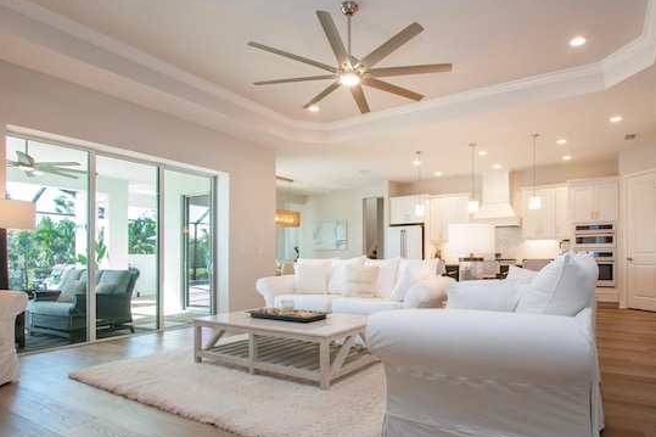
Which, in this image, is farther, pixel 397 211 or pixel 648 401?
pixel 397 211

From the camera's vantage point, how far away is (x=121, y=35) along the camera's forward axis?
12.9ft

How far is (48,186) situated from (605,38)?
5.68 metres

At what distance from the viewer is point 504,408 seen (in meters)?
1.51

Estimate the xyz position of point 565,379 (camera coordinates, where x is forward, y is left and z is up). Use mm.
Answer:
(1333, -829, -561)

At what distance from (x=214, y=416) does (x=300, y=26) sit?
3.17 m

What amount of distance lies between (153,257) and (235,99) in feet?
7.48

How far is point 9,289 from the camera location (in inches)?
148

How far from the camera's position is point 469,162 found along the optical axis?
749 centimetres

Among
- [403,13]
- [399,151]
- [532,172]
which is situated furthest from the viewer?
[532,172]

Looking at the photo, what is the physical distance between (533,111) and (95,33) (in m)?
4.71

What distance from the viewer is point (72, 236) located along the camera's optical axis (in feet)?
14.7

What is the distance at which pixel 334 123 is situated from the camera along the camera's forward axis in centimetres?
620

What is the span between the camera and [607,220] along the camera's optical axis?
6.83 meters

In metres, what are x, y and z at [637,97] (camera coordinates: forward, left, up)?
(4.40, -3.50, 1.36)

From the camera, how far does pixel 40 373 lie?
130 inches

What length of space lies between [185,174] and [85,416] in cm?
393

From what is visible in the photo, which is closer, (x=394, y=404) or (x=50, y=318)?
(x=394, y=404)

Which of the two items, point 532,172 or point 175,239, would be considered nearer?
point 175,239

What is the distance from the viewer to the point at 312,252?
11.3 meters

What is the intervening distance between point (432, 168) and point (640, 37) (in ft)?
15.2

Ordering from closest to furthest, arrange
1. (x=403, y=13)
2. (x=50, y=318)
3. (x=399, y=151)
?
(x=403, y=13) → (x=50, y=318) → (x=399, y=151)

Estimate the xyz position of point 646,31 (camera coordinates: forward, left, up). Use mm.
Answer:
(3461, -2823, 1656)
